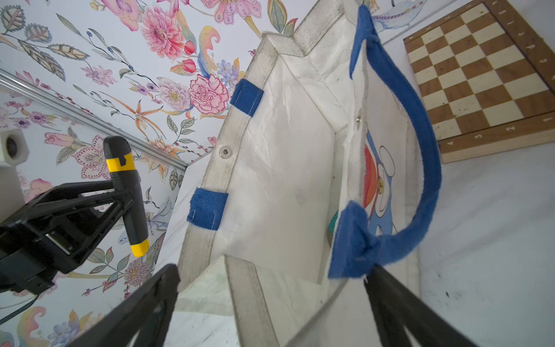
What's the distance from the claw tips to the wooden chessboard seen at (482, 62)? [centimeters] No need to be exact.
38 centimeters
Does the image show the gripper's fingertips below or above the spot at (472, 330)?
above
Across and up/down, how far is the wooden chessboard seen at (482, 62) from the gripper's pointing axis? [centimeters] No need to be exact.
28 centimeters to the right / 9 centimeters up
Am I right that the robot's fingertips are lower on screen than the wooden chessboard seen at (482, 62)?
yes
